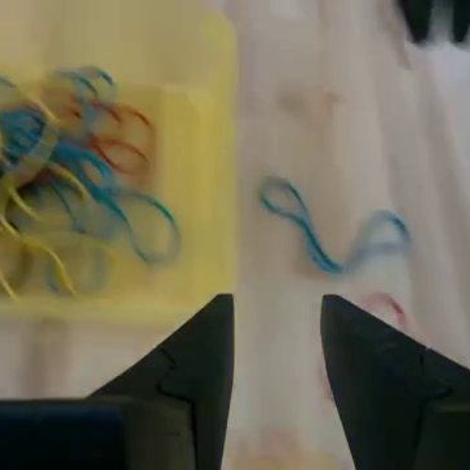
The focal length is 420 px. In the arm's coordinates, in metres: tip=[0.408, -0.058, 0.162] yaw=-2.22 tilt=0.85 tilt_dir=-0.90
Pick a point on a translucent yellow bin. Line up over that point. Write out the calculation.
Translucent yellow bin: at (161, 41)
Where the gripper would land: (188, 387)
Error right in the picture ≈ -0.038 m
Error up in the picture ≈ 0.245 m
Picture right, in the arm's axes = (cos(yaw), sin(yaw)) = (cos(-2.22), sin(-2.22)) = (-0.605, -0.797)
Picture up, in the arm's axes = (-sin(yaw), cos(yaw)) = (0.797, -0.605)
Move = error right × picture right + error up × picture up = -0.038 × (-0.605, -0.797) + 0.245 × (0.797, -0.605) = (0.218, -0.118) m
Goal = tip + move = (0.408, -0.058) + (0.218, -0.118) = (0.626, -0.176) m
Length of the move = √(0.218² + (-0.118)²) = 0.248 m
Lined up already (within 0.02 m)? 0.248 ≥ 0.02, so no
